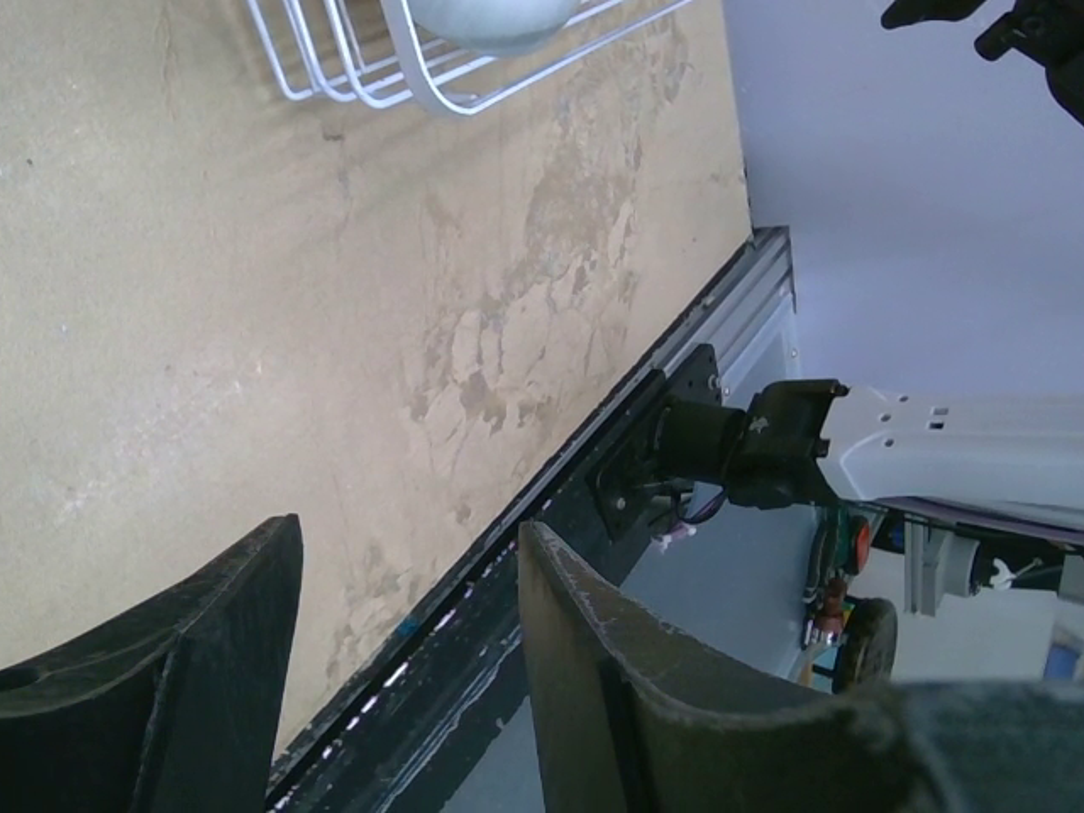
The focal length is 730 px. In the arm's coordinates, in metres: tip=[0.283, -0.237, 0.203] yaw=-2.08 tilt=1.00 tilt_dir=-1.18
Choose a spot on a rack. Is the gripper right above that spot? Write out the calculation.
Rack: pixel (348, 46)
Spot straight below the gripper: (79, 427)
Error right in the picture ≈ 0.126 m
Error up in the picture ≈ 0.172 m
Picture right, in the arm's axes = (cos(yaw), sin(yaw)) = (cos(-2.08), sin(-2.08)) = (-0.487, -0.873)
Picture up, in the arm's axes = (-sin(yaw), cos(yaw)) = (0.873, -0.487)
Move = error right × picture right + error up × picture up = 0.126 × (-0.487, -0.873) + 0.172 × (0.873, -0.487) = (0.089, -0.194) m
Target = tip + move = (0.283, -0.237) + (0.089, -0.194) = (0.372, -0.431) m
Distance to move = √(0.089² + (-0.194)²) = 0.213 m
Lined up (within 0.02 m)? 0.213 ≥ 0.02, so no
